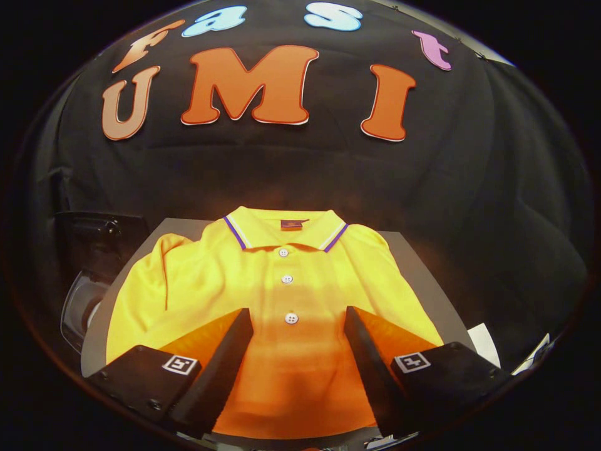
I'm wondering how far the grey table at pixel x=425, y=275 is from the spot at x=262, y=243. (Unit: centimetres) 21.9 cm
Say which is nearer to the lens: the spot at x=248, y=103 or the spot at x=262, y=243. the spot at x=262, y=243
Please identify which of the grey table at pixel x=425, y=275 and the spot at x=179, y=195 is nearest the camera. the grey table at pixel x=425, y=275
